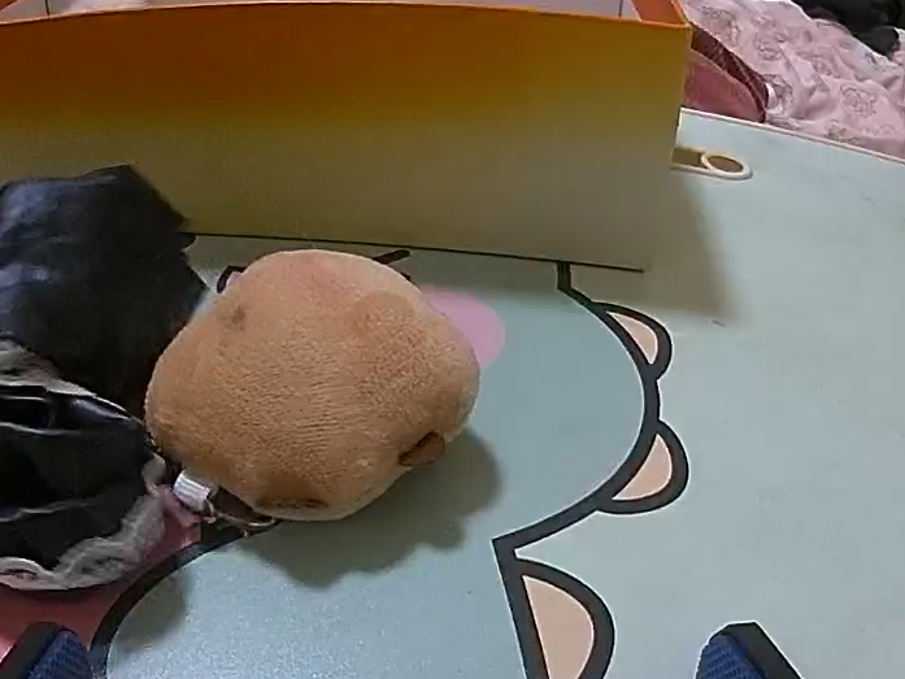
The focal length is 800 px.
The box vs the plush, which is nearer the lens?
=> plush
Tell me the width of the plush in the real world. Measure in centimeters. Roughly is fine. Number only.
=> 5
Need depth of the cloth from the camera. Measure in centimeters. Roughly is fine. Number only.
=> 12
